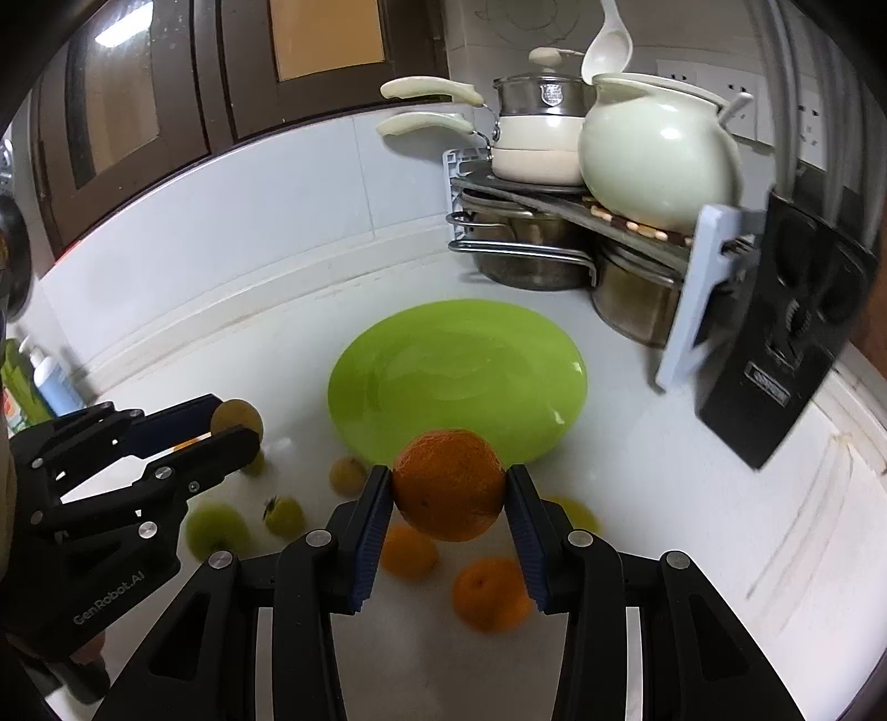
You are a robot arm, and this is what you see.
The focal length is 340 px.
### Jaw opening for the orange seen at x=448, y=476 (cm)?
3.7 cm

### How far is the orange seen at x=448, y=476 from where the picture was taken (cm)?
10.4 cm

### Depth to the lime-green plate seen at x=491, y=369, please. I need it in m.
0.307 m

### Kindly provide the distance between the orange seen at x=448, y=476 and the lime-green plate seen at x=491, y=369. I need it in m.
0.211 m

